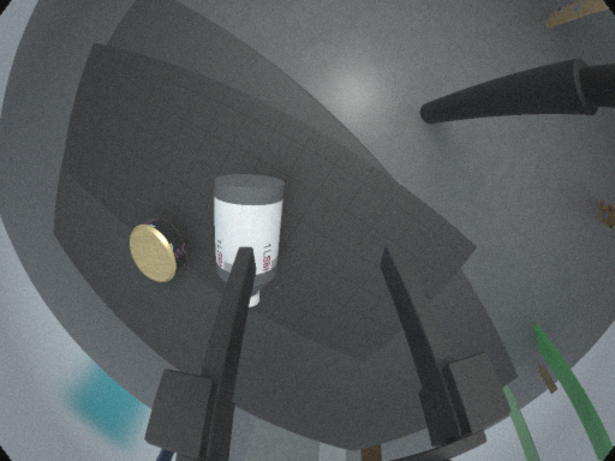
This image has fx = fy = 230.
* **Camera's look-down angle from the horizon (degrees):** 68
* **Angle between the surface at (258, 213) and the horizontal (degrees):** 36
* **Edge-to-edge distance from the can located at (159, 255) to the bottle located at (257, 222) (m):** 0.066
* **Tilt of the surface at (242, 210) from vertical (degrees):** 80
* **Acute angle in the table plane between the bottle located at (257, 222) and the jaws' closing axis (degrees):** 82
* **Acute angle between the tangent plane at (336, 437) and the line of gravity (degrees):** 90
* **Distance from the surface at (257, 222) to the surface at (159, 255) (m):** 0.160
